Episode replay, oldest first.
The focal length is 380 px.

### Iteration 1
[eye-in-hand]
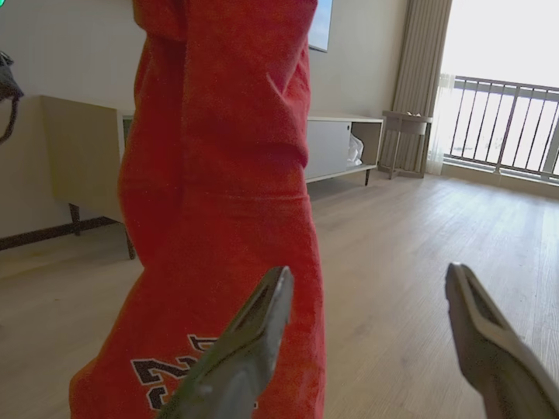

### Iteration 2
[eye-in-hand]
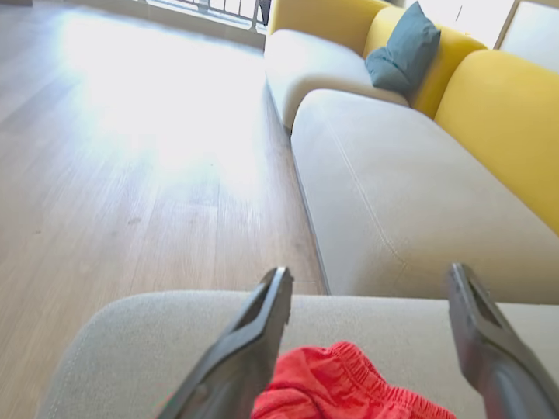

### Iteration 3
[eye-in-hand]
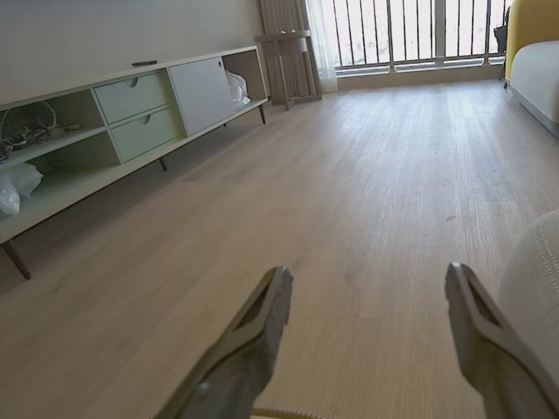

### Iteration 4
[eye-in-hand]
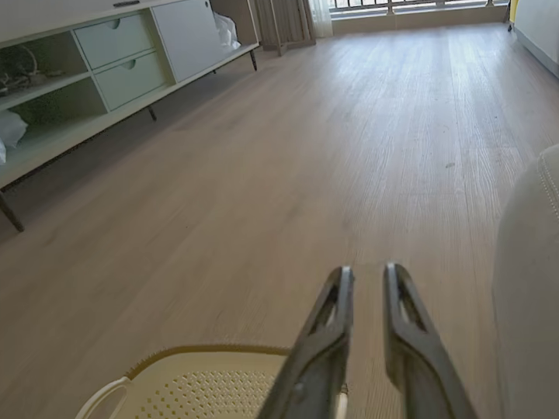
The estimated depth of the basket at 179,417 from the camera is 0.54 m.
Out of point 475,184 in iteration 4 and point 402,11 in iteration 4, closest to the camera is point 475,184 in iteration 4.
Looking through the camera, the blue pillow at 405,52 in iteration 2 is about 1.58 m away.
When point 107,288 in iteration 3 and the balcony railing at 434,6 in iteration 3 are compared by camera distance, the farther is the balcony railing at 434,6 in iteration 3.
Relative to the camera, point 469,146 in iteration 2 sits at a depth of 1.23 m.
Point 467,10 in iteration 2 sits 1.81 m from the camera.
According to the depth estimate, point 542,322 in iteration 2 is 0.52 m from the camera.
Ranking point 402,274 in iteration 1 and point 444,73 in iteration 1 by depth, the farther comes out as point 444,73 in iteration 1.
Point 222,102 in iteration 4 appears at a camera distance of 2.15 m.
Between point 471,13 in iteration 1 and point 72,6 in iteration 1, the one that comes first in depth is point 72,6 in iteration 1.
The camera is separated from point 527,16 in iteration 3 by 2.09 m.
